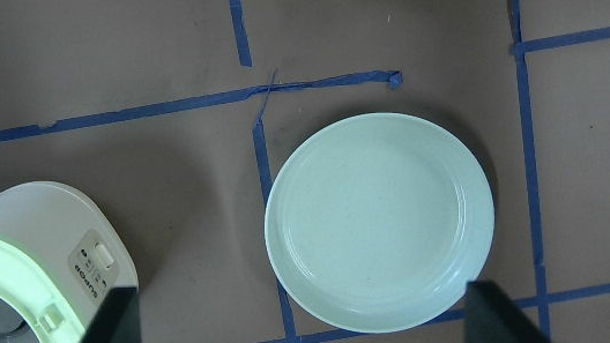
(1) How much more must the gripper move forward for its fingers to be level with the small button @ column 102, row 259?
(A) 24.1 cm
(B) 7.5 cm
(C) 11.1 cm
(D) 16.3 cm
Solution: A
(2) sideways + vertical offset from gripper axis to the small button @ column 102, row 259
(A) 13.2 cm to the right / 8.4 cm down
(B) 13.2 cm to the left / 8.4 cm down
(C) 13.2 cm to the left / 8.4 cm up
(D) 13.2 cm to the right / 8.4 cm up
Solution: B
